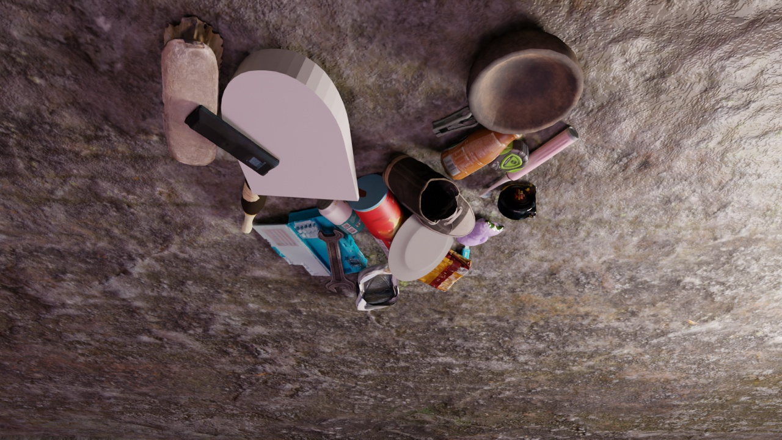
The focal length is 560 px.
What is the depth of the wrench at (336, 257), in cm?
123.0
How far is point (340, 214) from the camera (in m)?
1.07
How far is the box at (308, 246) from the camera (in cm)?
122.0
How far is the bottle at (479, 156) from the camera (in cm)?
93.0
